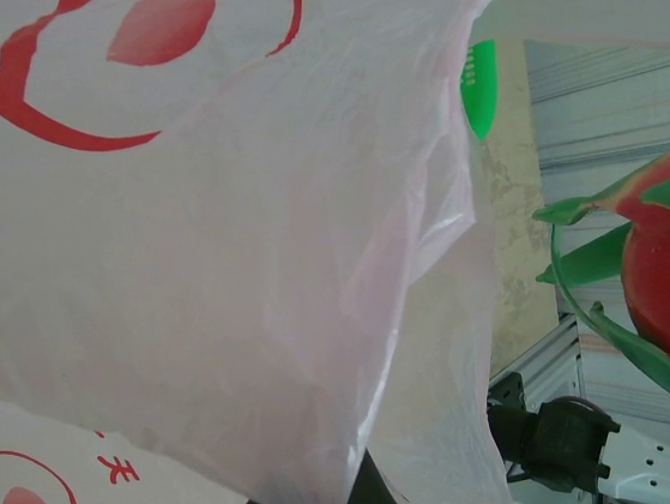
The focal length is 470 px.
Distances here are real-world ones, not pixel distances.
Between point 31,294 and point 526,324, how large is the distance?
0.672 meters

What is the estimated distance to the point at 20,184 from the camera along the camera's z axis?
0.153m

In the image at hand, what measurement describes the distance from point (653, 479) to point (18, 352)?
21.24 inches

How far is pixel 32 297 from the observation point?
0.475 ft

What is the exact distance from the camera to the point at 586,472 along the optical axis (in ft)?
1.555

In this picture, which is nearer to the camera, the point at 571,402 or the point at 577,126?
the point at 571,402

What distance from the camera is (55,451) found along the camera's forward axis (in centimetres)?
17.6

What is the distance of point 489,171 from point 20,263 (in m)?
0.587

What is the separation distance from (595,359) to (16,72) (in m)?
0.874

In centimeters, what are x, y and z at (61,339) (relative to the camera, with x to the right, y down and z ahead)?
(-8.8, 2.8, 14.5)

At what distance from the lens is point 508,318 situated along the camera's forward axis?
0.658m

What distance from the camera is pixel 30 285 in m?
0.145

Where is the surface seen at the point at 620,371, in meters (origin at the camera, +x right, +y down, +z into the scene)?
(0.464, 0.194, 0.774)

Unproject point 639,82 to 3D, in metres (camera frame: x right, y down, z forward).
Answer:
(0.420, -0.234, 0.666)

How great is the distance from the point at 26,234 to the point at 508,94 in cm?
66.5

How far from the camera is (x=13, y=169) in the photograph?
6.08 inches

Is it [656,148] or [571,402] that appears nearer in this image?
[571,402]

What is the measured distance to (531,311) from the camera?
0.702 m

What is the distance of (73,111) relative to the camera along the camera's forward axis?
164mm

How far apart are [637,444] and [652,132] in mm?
431
